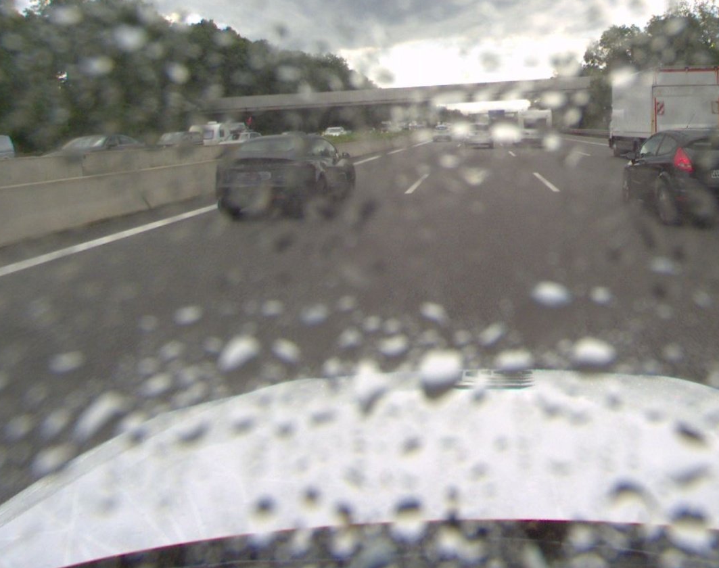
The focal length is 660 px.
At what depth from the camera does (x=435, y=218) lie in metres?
10.6

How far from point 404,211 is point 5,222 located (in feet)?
19.2

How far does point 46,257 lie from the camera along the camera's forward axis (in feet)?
29.1

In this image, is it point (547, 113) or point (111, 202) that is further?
point (547, 113)

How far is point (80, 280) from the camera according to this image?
24.2 ft

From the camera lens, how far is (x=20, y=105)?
6442 centimetres

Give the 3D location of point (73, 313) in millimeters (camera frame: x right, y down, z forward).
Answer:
(-2312, 165, 6185)

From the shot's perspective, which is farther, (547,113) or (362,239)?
(547,113)

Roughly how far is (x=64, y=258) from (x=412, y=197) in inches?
287

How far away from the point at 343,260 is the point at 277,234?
240 centimetres

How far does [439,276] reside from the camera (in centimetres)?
665

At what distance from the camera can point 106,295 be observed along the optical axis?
672 centimetres

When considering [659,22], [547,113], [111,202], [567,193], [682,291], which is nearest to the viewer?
[682,291]

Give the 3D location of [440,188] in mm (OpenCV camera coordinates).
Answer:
(2009, -2235, 15716)

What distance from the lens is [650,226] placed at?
8.93 metres

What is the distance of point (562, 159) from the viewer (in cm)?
2633

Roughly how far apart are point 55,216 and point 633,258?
28.5 feet

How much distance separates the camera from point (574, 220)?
32.6 feet

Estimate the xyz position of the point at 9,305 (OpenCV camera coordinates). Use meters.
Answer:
(-2.94, 0.10, 6.49)

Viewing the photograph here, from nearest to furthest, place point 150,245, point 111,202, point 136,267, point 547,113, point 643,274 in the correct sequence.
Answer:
1. point 643,274
2. point 136,267
3. point 150,245
4. point 111,202
5. point 547,113

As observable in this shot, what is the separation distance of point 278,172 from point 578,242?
437 cm

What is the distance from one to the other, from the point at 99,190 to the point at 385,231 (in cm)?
562

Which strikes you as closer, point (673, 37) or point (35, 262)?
point (35, 262)
